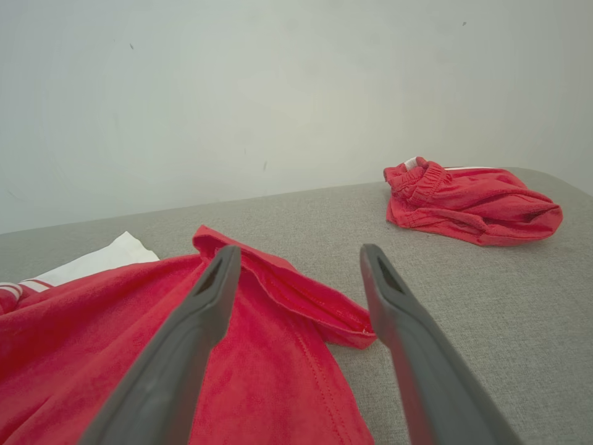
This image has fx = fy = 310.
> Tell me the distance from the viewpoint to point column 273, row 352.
I'd estimate 20.1 centimeters.
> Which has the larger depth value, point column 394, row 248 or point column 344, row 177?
Probably point column 344, row 177.
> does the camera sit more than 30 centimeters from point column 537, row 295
No.
